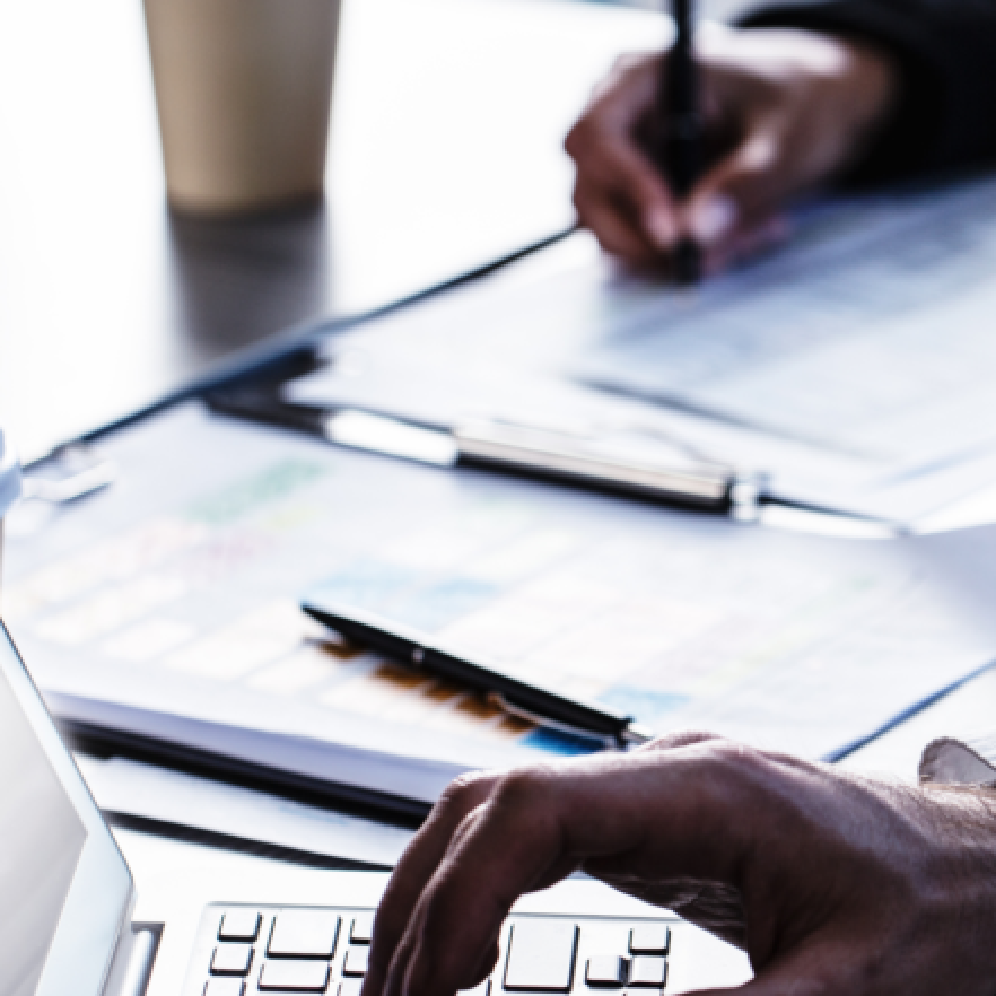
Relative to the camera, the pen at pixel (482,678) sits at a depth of 1.028m.
